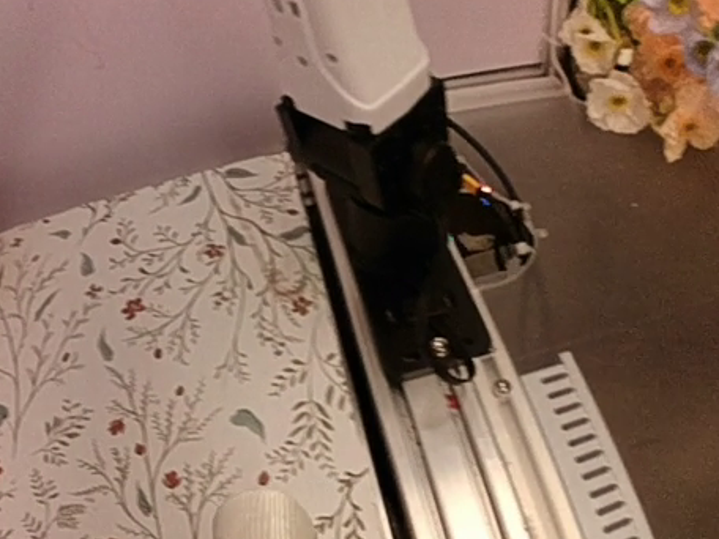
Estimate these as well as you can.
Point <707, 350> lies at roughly 31.3 centimetres from the camera.
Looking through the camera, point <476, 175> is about 40.7 centimetres away.
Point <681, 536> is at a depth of 24.0 centimetres.
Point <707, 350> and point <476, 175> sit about 21.4 centimetres from each other.
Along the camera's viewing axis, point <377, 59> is 21.6 centimetres out.
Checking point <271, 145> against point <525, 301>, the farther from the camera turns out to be point <271, 145>.
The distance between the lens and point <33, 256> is 42.6 centimetres.
